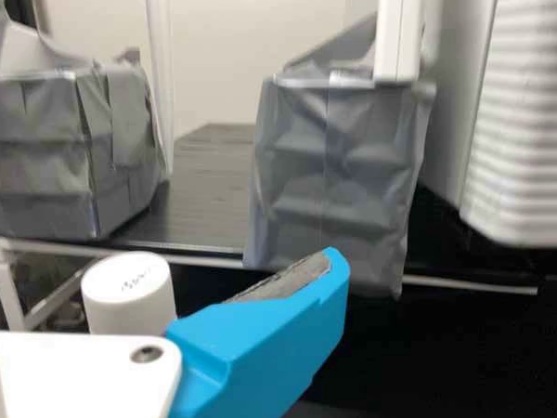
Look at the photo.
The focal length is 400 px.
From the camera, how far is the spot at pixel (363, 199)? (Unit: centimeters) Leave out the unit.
21.7
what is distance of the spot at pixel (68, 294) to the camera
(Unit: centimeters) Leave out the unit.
39.5
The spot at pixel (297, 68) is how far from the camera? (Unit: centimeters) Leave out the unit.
21.3
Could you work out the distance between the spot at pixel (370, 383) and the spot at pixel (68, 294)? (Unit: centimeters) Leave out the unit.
29.1
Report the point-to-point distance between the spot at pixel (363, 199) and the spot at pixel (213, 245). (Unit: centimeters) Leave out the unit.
11.9
